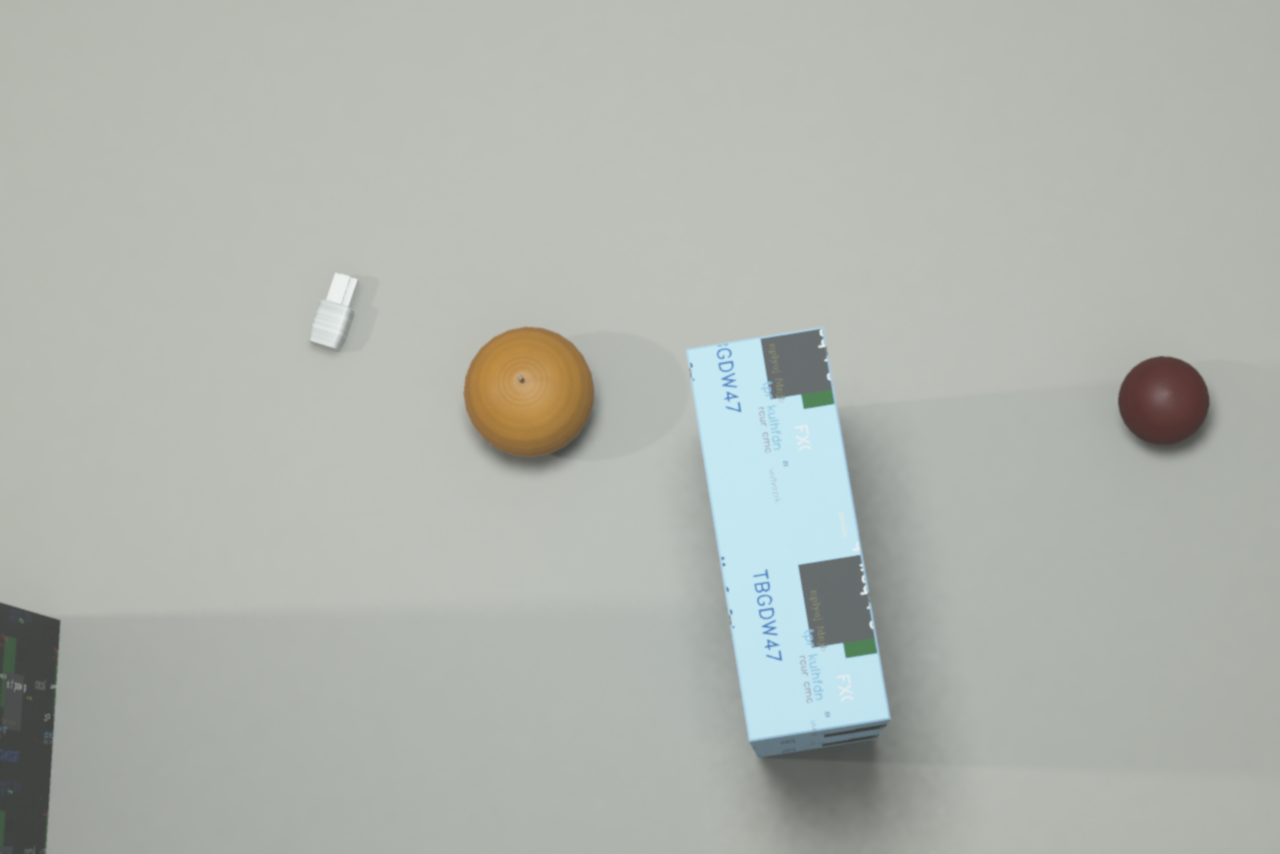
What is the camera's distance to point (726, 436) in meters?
1.01

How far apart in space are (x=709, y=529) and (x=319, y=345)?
8.47 inches

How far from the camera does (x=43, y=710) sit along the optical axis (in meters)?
1.19

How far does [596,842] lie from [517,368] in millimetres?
231

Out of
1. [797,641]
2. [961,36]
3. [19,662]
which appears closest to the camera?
[797,641]

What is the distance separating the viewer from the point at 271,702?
3.931ft

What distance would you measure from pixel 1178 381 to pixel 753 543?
0.881 ft

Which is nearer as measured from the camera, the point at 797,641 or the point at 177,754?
the point at 797,641

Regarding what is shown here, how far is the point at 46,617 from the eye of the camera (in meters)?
1.19

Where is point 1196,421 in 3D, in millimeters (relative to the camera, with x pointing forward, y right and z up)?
(1159, 263, 3)

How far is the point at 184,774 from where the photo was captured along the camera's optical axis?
1.20m

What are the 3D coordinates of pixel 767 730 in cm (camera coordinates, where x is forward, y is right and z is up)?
(98.5, 5.1, -12.2)

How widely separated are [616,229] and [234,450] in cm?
22.0

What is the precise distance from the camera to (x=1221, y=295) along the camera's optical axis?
3.940 feet

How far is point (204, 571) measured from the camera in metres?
1.21

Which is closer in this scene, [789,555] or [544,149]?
[789,555]

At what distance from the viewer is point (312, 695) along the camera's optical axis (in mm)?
1198
